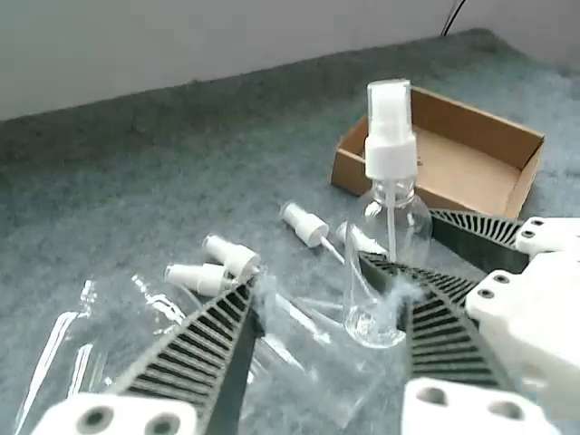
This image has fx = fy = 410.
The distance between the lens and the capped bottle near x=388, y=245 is 195 mm.
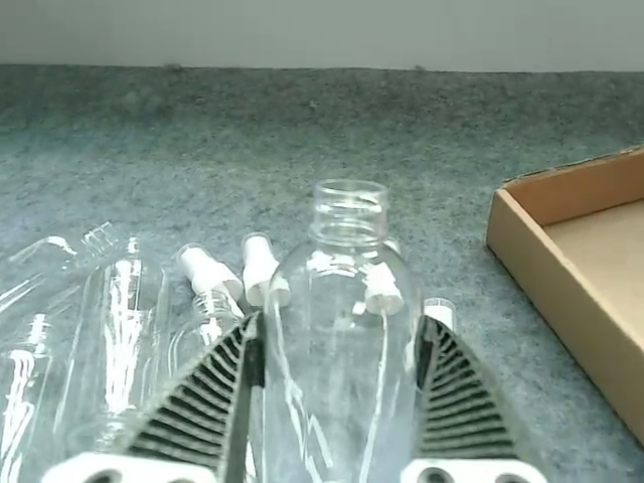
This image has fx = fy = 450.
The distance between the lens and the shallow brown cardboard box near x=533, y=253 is 220 mm.
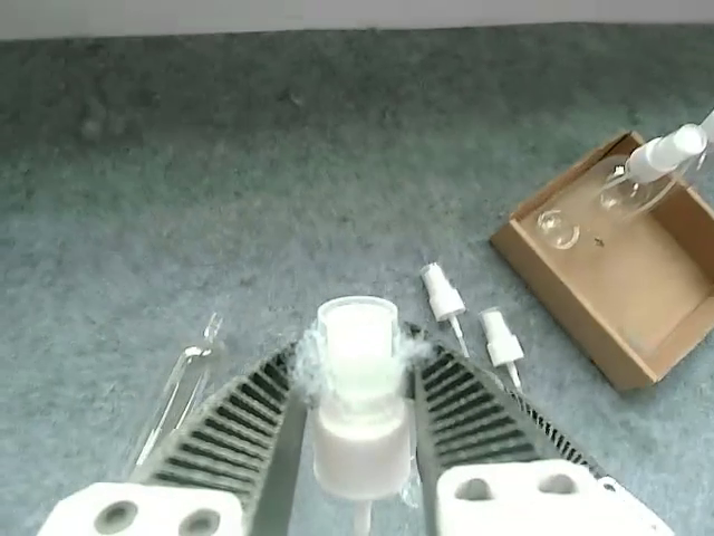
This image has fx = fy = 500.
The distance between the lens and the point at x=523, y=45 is 481 mm.
